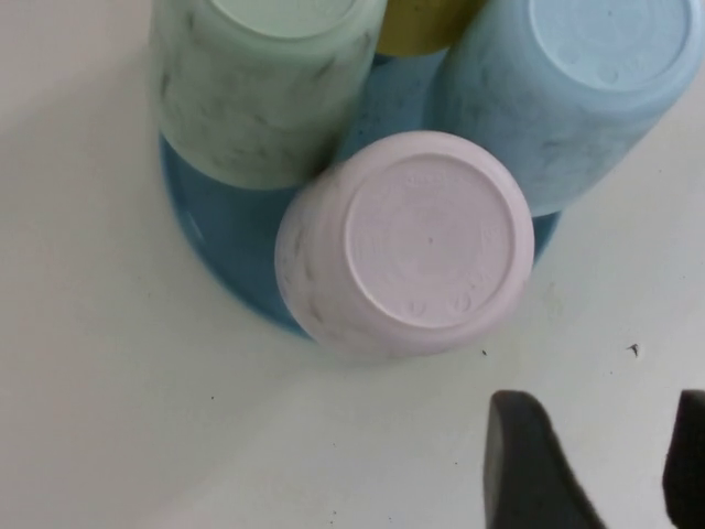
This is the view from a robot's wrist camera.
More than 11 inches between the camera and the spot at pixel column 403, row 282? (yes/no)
no
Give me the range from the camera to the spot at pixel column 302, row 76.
20 centimeters
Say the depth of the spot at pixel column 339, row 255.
19 centimeters
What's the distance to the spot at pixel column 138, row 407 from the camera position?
31 centimeters
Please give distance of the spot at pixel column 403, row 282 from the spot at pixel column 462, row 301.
2 centimeters
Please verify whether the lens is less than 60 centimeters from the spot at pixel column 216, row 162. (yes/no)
yes
